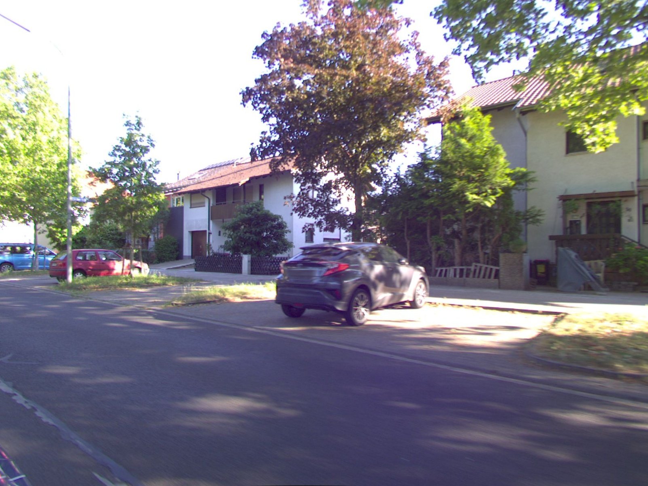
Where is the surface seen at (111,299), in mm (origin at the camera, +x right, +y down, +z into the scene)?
(-6272, 1632, 11613)

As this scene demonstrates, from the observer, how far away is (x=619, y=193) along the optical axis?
13.2 metres

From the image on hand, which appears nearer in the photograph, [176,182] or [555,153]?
[555,153]

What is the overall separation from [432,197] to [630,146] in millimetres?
6755

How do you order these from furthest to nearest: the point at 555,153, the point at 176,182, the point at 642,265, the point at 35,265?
the point at 176,182, the point at 35,265, the point at 555,153, the point at 642,265

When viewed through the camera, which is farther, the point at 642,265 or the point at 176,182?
the point at 176,182

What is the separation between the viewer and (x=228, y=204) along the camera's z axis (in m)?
29.6

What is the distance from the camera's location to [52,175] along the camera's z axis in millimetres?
21061

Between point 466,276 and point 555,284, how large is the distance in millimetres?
2958

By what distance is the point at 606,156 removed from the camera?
46.9 feet

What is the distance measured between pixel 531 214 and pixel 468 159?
2.76 m

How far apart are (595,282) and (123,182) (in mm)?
15774

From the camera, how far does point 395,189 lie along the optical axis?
617 inches

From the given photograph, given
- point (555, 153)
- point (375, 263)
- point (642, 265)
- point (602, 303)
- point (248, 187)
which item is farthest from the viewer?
point (248, 187)

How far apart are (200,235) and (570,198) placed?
2378cm

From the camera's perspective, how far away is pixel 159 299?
37.9 feet

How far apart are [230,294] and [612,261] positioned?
37.9 feet

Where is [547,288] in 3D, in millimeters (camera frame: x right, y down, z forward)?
(7106, 1426, 13227)

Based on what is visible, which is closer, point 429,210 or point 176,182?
point 429,210

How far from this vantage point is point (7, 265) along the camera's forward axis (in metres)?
22.3

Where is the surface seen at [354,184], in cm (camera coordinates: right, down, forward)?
(130, -245, 1755)

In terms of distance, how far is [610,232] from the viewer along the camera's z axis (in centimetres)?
1312

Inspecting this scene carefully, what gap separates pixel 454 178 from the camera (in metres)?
13.5
